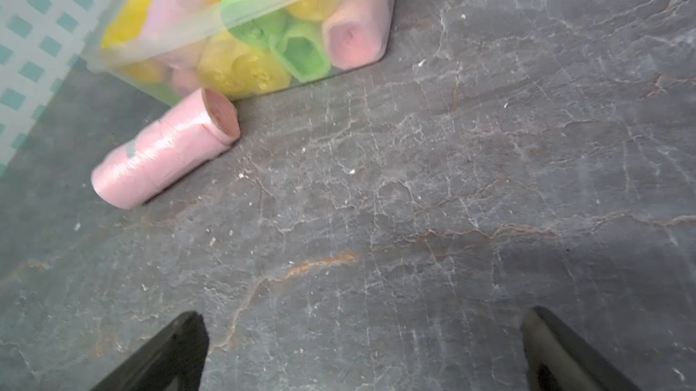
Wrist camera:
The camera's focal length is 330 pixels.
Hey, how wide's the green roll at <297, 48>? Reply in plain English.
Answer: About 41 millimeters across.
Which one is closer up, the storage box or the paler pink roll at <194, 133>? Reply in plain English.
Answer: The storage box is closest.
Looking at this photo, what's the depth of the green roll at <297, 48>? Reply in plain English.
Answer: Maybe 261 millimeters.
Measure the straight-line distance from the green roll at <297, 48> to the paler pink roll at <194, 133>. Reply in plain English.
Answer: Around 114 millimeters.
